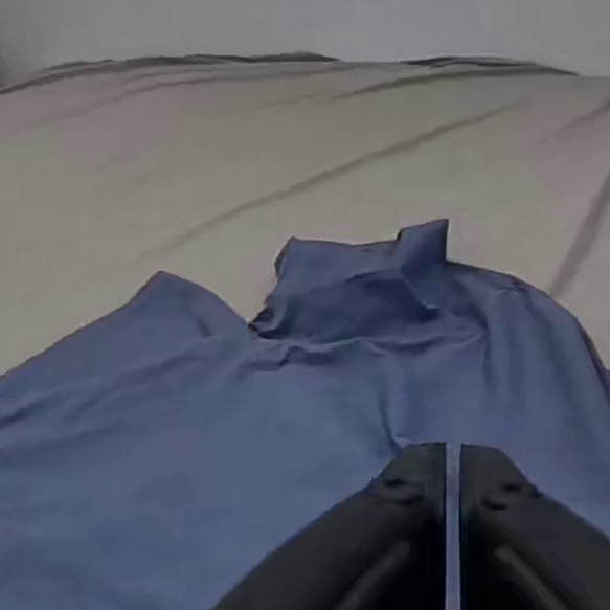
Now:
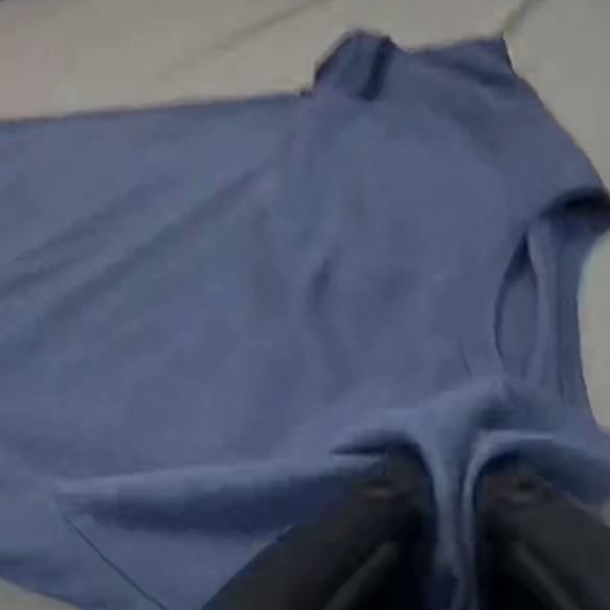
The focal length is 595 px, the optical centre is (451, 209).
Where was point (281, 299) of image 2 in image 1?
hidden
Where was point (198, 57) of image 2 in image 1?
[255, 203]
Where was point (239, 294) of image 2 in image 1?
hidden
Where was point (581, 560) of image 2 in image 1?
on the gripper
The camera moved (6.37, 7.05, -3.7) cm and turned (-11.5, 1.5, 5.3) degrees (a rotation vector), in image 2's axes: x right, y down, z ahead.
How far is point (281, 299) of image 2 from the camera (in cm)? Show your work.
Same point in image 1: hidden, so can't triangulate
Estimated depth ≈ 33.3 cm
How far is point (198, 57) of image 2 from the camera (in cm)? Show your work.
Same point in image 1: (255, 203)
Lens distortion: too large to triangulate
Estimated depth ≈ 65.5 cm
